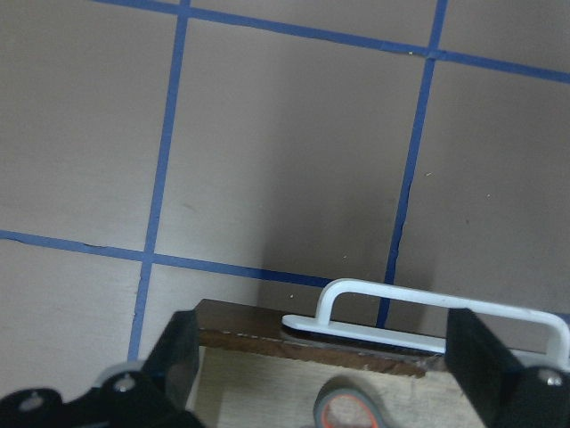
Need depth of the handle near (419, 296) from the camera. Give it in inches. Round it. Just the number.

11

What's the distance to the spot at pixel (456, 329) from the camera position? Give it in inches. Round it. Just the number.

5

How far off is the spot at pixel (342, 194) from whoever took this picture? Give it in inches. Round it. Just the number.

16

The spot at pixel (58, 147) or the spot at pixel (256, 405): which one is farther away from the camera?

spot at pixel (58, 147)

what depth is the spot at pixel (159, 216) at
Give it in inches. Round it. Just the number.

16

